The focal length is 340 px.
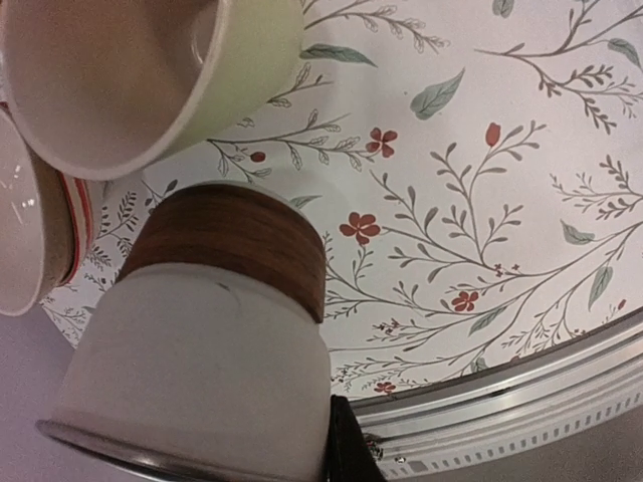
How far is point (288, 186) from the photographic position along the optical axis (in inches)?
6.86

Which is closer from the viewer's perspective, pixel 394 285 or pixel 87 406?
pixel 87 406

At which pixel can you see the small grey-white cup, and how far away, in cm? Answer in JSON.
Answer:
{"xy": [201, 372], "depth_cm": 5.8}

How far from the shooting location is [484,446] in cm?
24.6

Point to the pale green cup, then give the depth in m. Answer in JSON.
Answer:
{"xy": [241, 60], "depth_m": 0.068}

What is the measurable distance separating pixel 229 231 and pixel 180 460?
5.4cm

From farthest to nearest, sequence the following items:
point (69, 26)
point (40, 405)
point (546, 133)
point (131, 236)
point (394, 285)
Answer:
1. point (40, 405)
2. point (131, 236)
3. point (394, 285)
4. point (546, 133)
5. point (69, 26)

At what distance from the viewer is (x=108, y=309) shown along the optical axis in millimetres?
70

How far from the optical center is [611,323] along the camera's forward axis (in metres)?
0.173

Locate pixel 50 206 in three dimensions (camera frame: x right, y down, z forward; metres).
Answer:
(-0.119, -0.013, 0.120)

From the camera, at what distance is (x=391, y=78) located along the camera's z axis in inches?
5.56

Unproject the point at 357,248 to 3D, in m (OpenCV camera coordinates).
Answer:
(0.021, 0.007, 0.183)

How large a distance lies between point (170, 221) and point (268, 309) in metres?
0.038

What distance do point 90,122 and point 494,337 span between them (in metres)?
0.234

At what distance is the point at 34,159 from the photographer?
11.0 centimetres

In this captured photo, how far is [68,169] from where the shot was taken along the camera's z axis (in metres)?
0.073

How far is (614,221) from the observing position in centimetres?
14.5

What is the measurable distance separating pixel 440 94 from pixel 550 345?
7.07 inches

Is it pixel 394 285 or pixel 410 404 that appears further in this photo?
pixel 410 404
